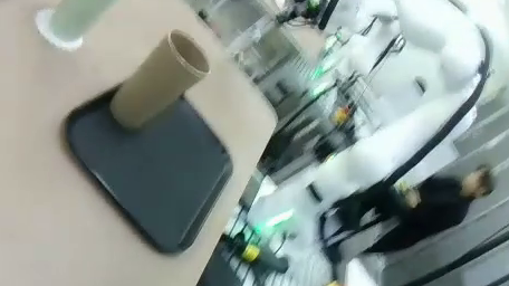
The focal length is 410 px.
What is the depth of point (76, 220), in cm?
47.1
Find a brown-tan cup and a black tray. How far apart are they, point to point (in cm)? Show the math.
Brown-tan cup: at (176, 64), depth ~ 53.2 cm
Black tray: at (164, 172), depth ~ 64.8 cm
Gap across the image ~ 14.6 cm
Depth gap = 64.8 - 53.2 = 11.6 cm
Distance = sqrt(gap across the image**2 + depth gap**2) = sqrt(14.6**2 + 11.6**2) = 18.6 cm
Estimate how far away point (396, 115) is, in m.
2.571
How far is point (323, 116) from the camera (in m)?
2.464
